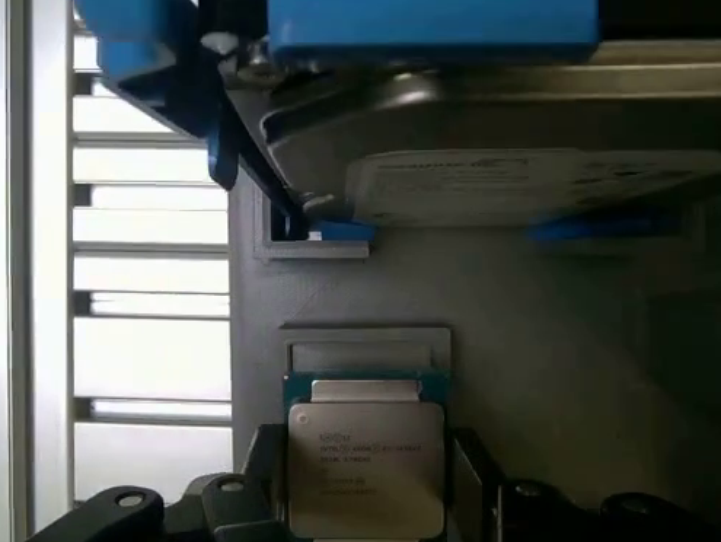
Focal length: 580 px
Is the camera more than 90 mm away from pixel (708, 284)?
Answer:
Yes
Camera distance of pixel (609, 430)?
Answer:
204 mm from the camera.
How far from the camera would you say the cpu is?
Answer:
146 mm or so.
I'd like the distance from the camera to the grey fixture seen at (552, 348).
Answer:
Maybe 203 mm.
